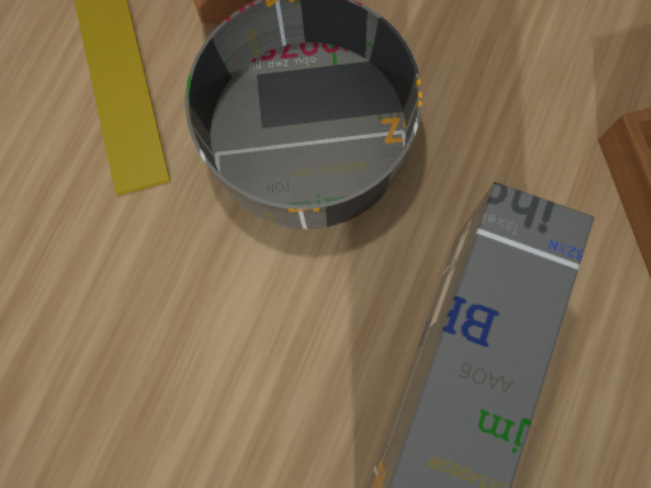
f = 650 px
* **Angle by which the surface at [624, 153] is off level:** 90°
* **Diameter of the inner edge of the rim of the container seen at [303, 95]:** 102 millimetres
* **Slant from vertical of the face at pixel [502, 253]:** 90°
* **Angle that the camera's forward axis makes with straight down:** 13°
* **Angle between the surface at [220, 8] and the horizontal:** 90°
